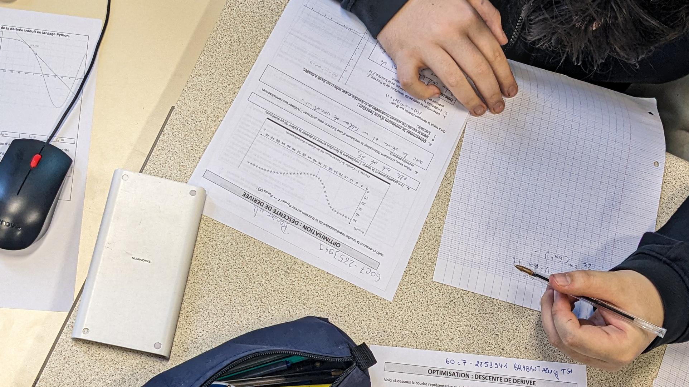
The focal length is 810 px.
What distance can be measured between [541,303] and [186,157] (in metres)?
0.37

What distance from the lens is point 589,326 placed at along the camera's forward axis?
0.75m

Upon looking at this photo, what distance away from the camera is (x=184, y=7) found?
88 cm

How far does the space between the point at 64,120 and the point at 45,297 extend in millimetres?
181

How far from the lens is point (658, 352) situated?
0.80 m

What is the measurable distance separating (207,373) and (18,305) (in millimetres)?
221

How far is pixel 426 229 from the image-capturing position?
2.62 ft

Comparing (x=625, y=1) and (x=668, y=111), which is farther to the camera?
(x=668, y=111)

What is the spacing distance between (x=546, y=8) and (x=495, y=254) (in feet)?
0.85

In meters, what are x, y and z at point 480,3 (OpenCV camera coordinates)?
(0.14, -0.20, 0.85)

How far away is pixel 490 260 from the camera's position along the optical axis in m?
0.80

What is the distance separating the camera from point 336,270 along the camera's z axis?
0.78m

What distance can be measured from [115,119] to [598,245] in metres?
0.51

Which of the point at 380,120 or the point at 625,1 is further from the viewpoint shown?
the point at 380,120

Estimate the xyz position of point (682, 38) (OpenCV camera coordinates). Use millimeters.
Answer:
(354, -162, 858)

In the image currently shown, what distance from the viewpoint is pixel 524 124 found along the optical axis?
0.84 m

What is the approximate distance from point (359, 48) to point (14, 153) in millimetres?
355

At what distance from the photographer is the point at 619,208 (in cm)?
83

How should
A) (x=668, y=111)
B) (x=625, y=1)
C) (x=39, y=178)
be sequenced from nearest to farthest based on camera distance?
1. (x=625, y=1)
2. (x=39, y=178)
3. (x=668, y=111)

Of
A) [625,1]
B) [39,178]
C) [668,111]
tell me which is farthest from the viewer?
[668,111]

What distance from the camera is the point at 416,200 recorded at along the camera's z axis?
80cm

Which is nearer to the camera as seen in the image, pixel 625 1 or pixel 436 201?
pixel 625 1

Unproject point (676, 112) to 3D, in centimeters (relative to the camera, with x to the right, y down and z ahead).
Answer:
(41, -10, 100)
